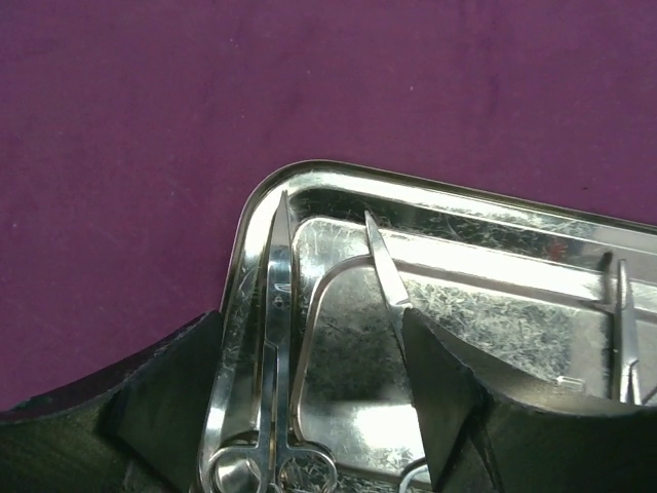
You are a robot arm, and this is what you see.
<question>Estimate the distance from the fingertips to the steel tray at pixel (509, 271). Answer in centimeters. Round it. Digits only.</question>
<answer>9</answer>
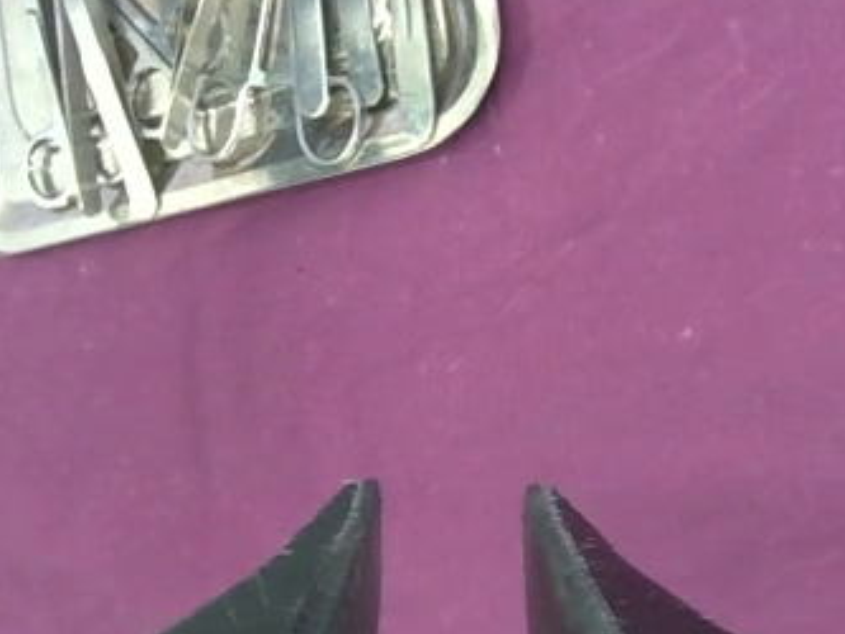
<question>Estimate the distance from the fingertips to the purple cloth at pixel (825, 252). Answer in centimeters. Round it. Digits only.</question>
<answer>16</answer>
